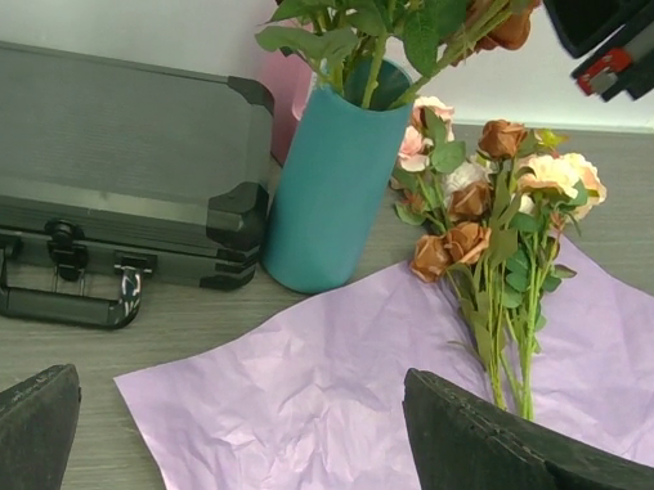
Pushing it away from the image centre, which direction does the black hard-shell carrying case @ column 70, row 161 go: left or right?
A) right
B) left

B

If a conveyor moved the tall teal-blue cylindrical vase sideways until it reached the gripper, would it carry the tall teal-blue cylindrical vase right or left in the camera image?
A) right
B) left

B

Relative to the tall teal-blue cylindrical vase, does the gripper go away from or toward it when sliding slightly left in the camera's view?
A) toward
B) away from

B

